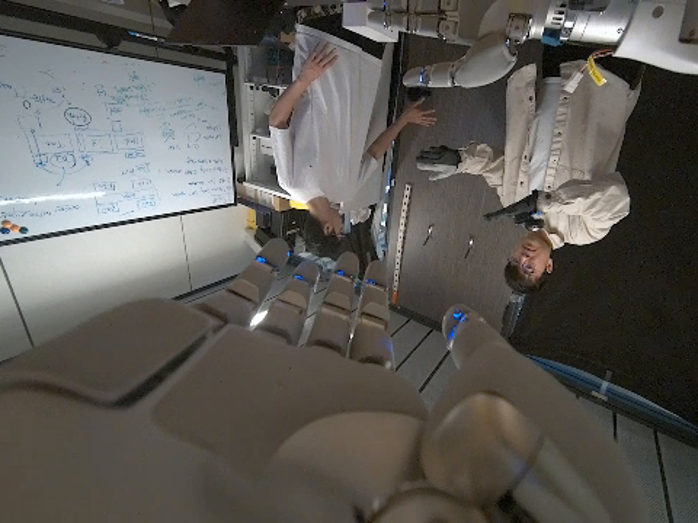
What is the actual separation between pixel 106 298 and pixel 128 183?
27.68 inches

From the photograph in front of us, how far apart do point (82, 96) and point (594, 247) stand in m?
2.510

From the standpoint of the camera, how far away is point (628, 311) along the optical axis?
1473 millimetres

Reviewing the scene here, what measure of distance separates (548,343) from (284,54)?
7.380 ft

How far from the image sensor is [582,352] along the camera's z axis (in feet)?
5.429

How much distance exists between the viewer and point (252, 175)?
7.781 ft

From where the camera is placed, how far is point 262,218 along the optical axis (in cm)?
251.8

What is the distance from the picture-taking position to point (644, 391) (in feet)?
4.926

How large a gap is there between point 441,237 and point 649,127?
112.2 centimetres

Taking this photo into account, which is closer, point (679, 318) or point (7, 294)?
point (679, 318)

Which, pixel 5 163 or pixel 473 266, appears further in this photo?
pixel 473 266

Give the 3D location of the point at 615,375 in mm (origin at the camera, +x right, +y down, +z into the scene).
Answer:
(1443, 571, 1571)

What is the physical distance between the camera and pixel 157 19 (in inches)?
71.77

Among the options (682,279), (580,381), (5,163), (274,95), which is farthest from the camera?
(274,95)

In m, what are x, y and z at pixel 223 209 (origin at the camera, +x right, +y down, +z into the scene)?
(-0.896, -0.344, 2.478)

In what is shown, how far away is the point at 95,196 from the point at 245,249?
105.8 cm

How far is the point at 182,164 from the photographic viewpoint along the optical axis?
1991mm

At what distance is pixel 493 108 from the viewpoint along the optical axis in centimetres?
167.9

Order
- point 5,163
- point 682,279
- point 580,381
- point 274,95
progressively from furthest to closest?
point 274,95 > point 580,381 > point 5,163 > point 682,279

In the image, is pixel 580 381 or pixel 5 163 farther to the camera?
pixel 580 381

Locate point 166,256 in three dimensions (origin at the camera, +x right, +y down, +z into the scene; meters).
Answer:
(-1.178, -0.027, 2.276)

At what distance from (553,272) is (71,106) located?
8.007ft

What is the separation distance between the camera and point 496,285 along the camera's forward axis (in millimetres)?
1899
